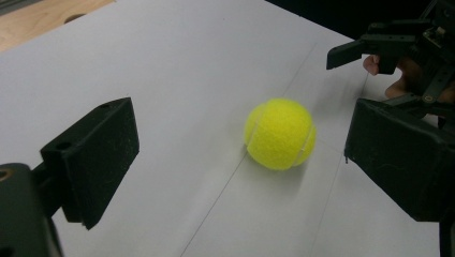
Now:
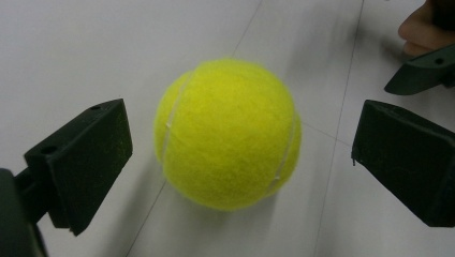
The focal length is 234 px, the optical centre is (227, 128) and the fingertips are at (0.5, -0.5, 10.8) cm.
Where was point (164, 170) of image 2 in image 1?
[249, 144]
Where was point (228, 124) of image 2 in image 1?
[282, 121]
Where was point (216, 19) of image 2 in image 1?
[270, 80]
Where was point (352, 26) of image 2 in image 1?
[358, 89]
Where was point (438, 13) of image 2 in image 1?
[408, 84]
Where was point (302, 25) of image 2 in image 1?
[323, 86]
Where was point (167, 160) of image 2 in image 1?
[254, 137]
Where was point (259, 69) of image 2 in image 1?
[296, 103]
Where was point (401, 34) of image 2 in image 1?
[387, 95]
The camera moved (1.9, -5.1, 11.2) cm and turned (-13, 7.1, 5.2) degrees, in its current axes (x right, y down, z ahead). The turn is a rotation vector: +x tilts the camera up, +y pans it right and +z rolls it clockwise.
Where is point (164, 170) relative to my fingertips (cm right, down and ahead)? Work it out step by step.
In image 1: (249, 144)
Lens distortion: small
With the camera's turn undone = (249, 144) rotated by (13, -7.1, -5.2) degrees = (219, 90)
Disparity in y = 90 - 170 = -80 px
Pixels from centre = 90 - 128 = -38 px
Depth = (focal length · move down - pixels from centre · move ahead) / disparity = (234 · (-5.1) - (-38) · 11.2) / (-80) = (-1193.4 - (-425.6)) / (-80) = -767.8 / (-80) = 9.6 cm
Right of the camera = (x - centre x) · depth / focal length = (164 - 227) · 9.6 / 234 = -2.6 cm
Down from the camera = (y - centre y) · depth / focal length = (170 - 128) · 9.6 / 234 = 1.7 cm
Offset = (right, down, depth) - fingertips = (-2.6, 1.7, 9.6) - (0.5, -0.5, 10.8) = (-3.1, 2.2, -1.2) cm
Would closing now pinch that exact spot? maybe
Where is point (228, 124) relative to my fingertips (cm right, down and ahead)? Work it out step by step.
In image 1: (282, 121)
Lens distortion: small
With the camera's turn undone = (282, 121) rotated by (13, -7.1, -5.2) degrees = (250, 64)
Disparity in y = 64 - 124 = -60 px
Pixels from centre = 64 - 128 = -64 px
Depth = (focal length · move down - pixels from centre · move ahead) / disparity = (234 · (-5.1) - (-64) · 11.2) / (-60) = (-1193.4 - (-716.8)) / (-60) = -476.6 / (-60) = 7.9 cm
Right of the camera = (x - centre x) · depth / focal length = (228 - 227) · 7.9 / 234 = 0.0 cm
Down from the camera = (y - centre y) · depth / focal length = (124 - 128) · 7.9 / 234 = -0.1 cm
Offset = (right, down, depth) - fingertips = (0.0, -0.1, 7.9) - (0.5, -0.5, 10.8) = (-0.5, 0.4, -2.9) cm
Would closing now pinch that exact spot? maybe
